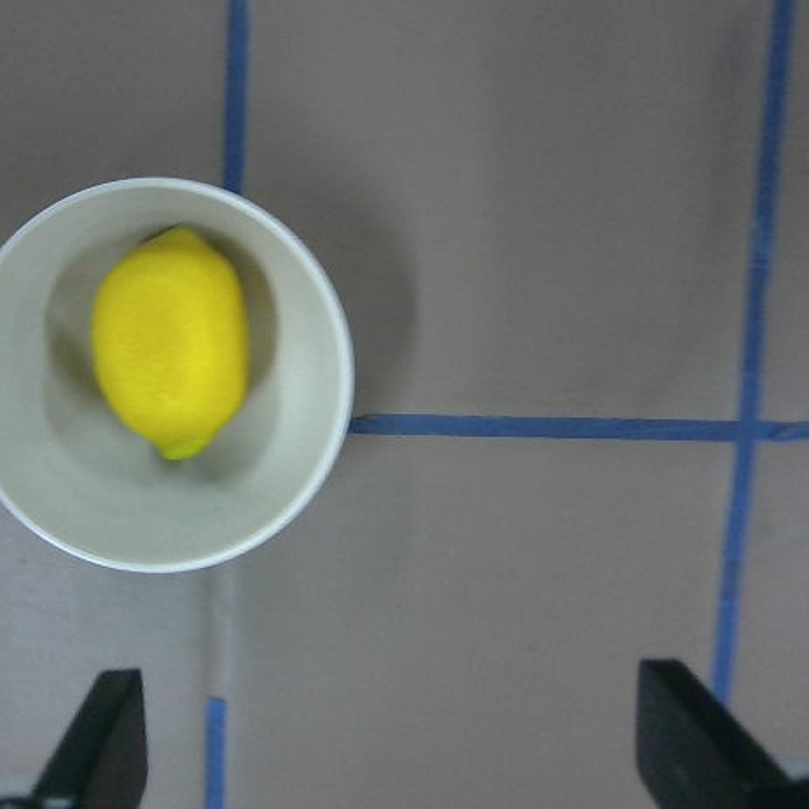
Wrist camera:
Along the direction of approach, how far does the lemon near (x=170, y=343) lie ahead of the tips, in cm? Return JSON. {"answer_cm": 17.1}
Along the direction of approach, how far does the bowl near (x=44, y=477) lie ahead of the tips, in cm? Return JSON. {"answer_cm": 18.1}
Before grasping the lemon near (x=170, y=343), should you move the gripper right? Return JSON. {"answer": false}
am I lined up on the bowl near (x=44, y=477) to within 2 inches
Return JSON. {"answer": false}
